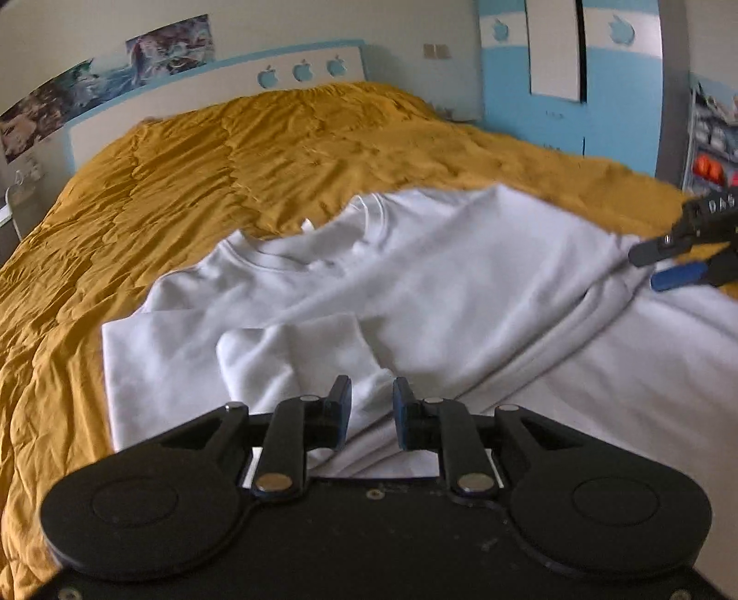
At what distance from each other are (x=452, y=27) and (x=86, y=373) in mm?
2246

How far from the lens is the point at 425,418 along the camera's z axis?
100 millimetres

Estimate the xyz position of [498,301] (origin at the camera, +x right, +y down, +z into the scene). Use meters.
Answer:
(0.091, 0.001, 0.247)

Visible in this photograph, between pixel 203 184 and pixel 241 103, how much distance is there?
23.35 inches

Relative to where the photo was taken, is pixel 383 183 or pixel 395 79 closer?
pixel 383 183

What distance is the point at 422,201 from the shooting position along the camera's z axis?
38.6 cm

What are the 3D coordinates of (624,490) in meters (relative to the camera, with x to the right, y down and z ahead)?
(0.049, 0.038, 0.047)

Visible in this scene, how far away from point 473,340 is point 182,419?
19.3cm

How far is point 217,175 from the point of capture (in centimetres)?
80.0

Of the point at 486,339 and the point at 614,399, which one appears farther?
the point at 486,339

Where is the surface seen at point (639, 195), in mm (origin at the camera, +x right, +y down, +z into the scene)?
(415, -164, 408)

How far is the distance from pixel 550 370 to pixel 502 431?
12.6 cm

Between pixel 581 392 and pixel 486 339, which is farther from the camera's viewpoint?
pixel 486 339

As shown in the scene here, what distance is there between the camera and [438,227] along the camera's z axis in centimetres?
34.8

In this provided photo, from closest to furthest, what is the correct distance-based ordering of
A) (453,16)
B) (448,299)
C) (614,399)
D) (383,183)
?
1. (614,399)
2. (448,299)
3. (383,183)
4. (453,16)

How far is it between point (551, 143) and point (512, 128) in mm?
319

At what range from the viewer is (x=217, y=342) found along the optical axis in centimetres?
23.5

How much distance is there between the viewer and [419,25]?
1463mm

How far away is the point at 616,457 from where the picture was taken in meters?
0.06

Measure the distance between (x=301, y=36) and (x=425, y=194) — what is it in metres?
1.51

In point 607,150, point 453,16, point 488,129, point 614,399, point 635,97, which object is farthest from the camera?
point 488,129

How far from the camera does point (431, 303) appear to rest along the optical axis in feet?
0.83

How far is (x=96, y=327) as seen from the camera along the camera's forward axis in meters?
0.28
